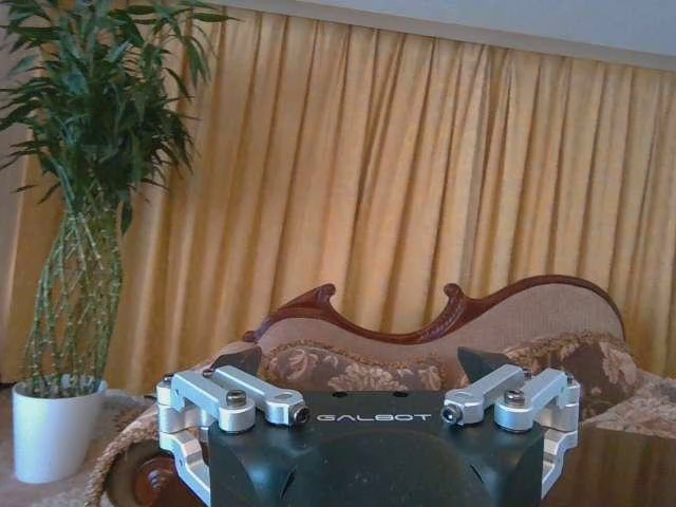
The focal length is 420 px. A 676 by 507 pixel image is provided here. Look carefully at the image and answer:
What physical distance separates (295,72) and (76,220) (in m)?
1.421

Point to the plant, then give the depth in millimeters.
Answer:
(74,307), 1700 millimeters

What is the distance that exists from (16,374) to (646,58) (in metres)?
3.987

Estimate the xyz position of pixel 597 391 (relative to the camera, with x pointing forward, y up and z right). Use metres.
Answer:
(1.558, -0.501, 0.973)

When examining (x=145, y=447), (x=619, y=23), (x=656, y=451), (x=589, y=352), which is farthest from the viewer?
(x=619, y=23)

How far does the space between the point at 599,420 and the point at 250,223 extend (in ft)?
6.134

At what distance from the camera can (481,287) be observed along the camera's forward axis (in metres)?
2.424

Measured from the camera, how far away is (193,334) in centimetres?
238.9

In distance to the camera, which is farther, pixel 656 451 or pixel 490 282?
pixel 490 282

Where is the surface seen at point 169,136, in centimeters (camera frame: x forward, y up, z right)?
(172.9, 50.8, -70.8)

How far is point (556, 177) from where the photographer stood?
2.445 metres

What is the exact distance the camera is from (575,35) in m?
2.082

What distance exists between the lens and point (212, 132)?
238.3cm

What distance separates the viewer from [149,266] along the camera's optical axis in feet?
7.762

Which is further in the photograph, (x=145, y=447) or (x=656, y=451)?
(x=145, y=447)

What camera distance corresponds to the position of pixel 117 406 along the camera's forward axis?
235.2 cm

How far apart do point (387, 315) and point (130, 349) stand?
1482 mm

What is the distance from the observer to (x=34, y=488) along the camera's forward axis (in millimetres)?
1586
